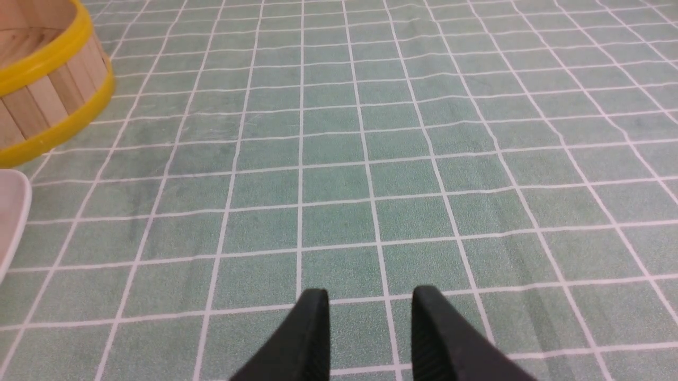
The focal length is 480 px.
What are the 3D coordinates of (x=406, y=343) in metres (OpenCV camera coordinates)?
(0.028, 0.072, 0.239)

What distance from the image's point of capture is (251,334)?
0.811 ft

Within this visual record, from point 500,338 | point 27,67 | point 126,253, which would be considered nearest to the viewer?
point 500,338

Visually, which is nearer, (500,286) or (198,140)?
(500,286)

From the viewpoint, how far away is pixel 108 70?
43.4 centimetres

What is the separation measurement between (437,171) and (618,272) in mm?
126

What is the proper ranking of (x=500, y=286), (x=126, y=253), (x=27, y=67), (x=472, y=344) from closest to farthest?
(x=472, y=344) → (x=500, y=286) → (x=126, y=253) → (x=27, y=67)

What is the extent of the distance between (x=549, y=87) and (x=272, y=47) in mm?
266

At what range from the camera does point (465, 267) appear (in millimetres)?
271

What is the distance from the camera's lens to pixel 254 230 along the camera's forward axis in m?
0.301

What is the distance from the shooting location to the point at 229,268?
0.280 meters

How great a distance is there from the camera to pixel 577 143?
34.9 cm

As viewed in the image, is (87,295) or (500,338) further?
(87,295)

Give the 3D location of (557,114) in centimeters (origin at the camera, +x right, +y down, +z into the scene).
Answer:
(16.3, -6.6, 37.7)

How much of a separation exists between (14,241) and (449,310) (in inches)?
10.64

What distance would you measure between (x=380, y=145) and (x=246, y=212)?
0.113 meters

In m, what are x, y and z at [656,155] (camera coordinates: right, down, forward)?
(0.213, -0.030, 0.335)

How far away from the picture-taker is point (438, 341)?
88mm

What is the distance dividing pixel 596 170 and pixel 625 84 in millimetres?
126

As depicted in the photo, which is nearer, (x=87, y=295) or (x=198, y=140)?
(x=87, y=295)

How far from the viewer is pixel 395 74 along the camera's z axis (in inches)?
17.20

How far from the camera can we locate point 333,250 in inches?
11.25

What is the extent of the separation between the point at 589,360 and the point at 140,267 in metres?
0.245
